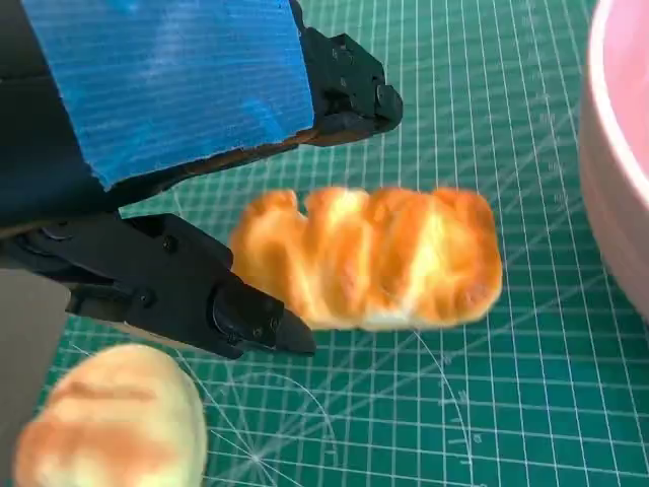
The offset in depth of the spot at pixel 31,349 relative to the spot at pixel 611,394 is 7.1 cm.
From the camera's viewpoint, the closer of the spot at pixel 530,170 and the spot at pixel 130,383 is the spot at pixel 130,383.
The camera is separated from the spot at pixel 565,292 by 16.8 cm.
